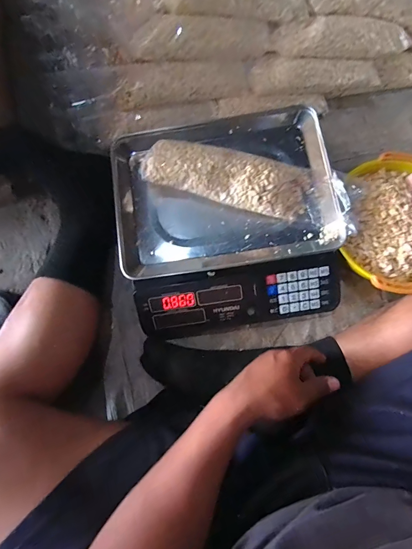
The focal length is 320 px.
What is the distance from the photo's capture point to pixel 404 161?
51.0 cm

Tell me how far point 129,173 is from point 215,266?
0.199 metres

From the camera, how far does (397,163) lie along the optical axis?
51.2 cm

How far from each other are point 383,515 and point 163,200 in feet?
1.506

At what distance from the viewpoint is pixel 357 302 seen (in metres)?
0.549

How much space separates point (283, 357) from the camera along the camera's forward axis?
40.9 cm

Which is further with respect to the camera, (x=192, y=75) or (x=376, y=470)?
(x=192, y=75)

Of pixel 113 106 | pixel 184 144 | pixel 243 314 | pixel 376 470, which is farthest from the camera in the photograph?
pixel 113 106

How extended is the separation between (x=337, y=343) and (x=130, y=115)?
1.708ft

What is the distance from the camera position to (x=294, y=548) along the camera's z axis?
0.829 ft

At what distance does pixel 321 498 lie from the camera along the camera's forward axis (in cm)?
30.9

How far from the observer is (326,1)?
1.693ft

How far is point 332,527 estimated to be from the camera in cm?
26.9

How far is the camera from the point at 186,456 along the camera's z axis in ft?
1.116

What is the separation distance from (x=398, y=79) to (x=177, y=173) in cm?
50.6

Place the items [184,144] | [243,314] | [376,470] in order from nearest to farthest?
[376,470] < [184,144] < [243,314]

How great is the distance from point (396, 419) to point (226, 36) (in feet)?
2.049

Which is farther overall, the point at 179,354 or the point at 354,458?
the point at 179,354

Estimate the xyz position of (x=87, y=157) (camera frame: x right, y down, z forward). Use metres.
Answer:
(-0.216, -0.214, 0.578)

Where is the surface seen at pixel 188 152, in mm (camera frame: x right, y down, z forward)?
(-25, -172, 448)

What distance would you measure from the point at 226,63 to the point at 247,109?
0.083 m

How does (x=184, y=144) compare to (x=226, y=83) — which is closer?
(x=184, y=144)

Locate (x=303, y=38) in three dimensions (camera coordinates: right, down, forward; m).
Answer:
(0.162, -0.393, 0.529)
